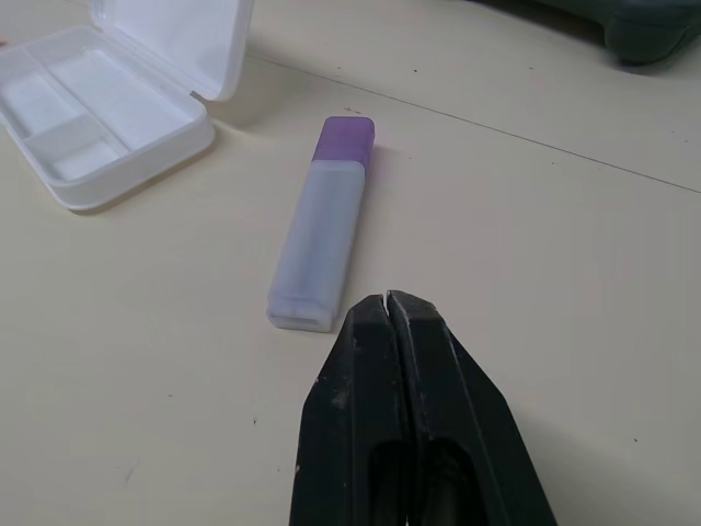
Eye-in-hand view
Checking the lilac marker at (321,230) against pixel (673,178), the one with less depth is the lilac marker at (321,230).
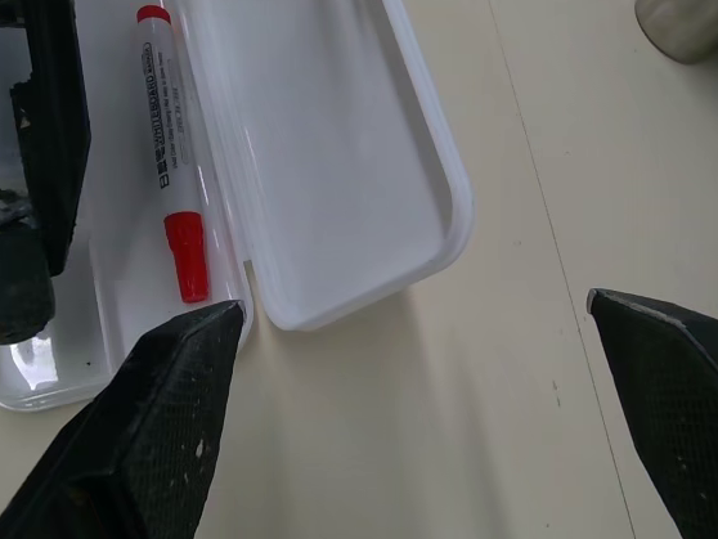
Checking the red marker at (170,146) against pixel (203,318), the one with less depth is pixel (203,318).
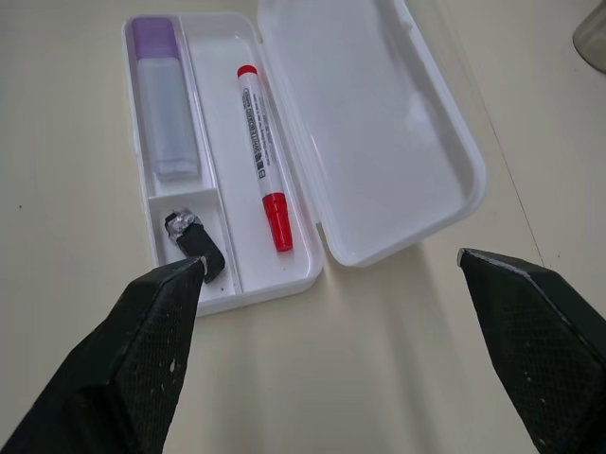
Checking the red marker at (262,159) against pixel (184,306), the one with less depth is pixel (184,306).
